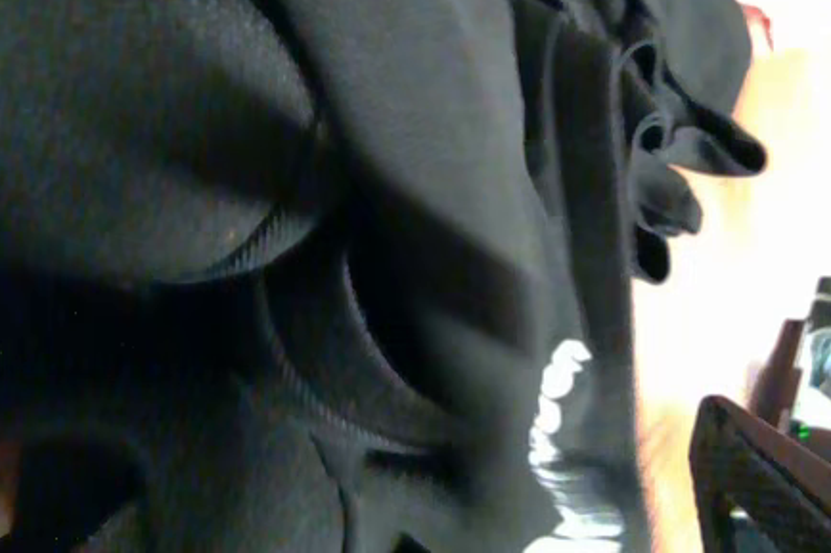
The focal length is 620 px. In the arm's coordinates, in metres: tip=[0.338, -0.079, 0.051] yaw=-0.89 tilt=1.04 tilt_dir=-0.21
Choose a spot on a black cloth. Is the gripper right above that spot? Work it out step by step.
Black cloth: at (295, 102)
Where the gripper would land: (421, 423)
Gap right in the image ≈ -0.026 m
Gap up in the image ≈ 0.046 m
Image right, in the arm's axes = (cos(yaw), sin(yaw)) = (cos(-0.89), sin(-0.89)) = (0.629, -0.777)
Image up, in the arm's axes = (-sin(yaw), cos(yaw)) = (0.777, 0.629)
Move = gap right × image right + gap up × image up = -0.026 × (0.629, -0.777) + 0.046 × (0.777, 0.629) = (0.019, 0.049) m
New position = tip + move = (0.338, -0.079) + (0.019, 0.049) = (0.357, -0.030) m
Distance to move = √(0.019² + 0.049²) = 0.053 m
Lined up (within 0.02 m)? 0.053 ≥ 0.02, so no
